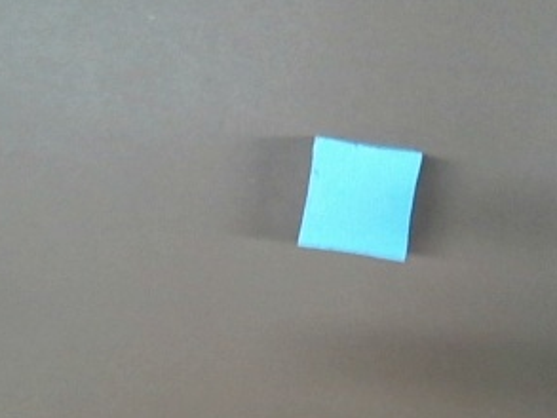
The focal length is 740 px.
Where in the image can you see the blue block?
(360, 198)

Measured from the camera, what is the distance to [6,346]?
48.8 centimetres

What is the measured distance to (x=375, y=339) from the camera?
47.0cm

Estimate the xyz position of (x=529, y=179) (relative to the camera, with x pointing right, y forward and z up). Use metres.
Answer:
(0.154, 0.453, 0.018)

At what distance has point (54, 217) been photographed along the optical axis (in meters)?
0.477

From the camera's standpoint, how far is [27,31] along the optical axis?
466mm

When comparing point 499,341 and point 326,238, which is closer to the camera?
point 326,238

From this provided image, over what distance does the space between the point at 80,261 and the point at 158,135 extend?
9.6 centimetres

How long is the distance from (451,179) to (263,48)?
13.9cm

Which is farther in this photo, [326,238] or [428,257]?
[428,257]

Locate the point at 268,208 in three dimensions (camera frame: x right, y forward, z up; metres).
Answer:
(-0.006, 0.467, 0.000)

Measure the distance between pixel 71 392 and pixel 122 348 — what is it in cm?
4.8

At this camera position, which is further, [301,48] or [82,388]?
[82,388]

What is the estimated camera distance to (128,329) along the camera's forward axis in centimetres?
48.1

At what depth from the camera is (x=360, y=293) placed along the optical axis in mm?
468

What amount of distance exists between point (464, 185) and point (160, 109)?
193 millimetres

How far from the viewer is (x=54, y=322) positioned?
48.4 cm

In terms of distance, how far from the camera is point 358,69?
1.490ft
